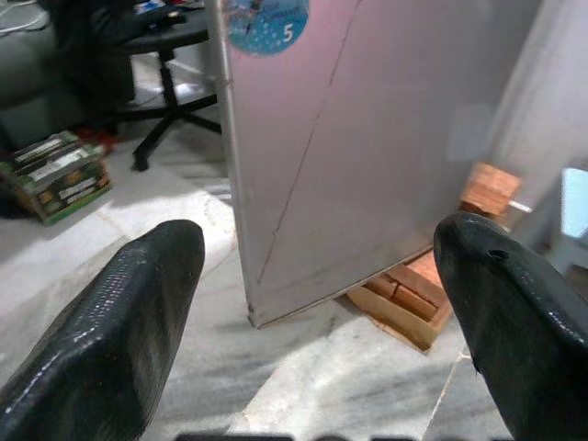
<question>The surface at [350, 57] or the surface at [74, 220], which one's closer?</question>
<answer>The surface at [350, 57].</answer>
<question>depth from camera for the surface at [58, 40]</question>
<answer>93.9 cm.</answer>
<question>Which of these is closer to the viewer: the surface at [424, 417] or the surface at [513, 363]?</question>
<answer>The surface at [513, 363].</answer>
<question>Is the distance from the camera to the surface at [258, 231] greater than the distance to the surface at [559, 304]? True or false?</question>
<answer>True.</answer>
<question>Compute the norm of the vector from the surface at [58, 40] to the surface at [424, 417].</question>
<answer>121.9 cm.</answer>
